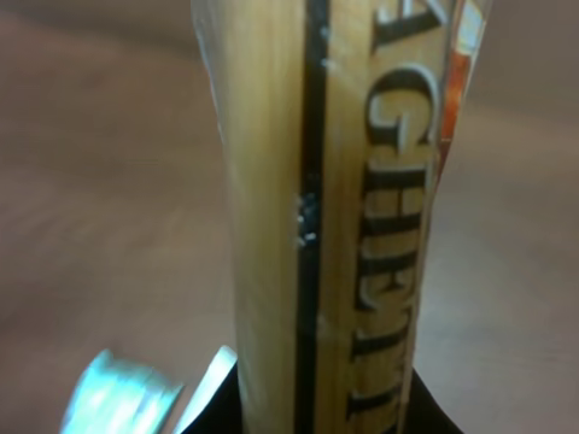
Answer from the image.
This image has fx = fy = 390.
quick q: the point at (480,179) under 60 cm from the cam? Yes.
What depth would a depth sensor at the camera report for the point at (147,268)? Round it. The camera sees the point at (147,268) at a depth of 41 cm.
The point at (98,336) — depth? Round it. The range from the camera to the point at (98,336) is 39 cm.
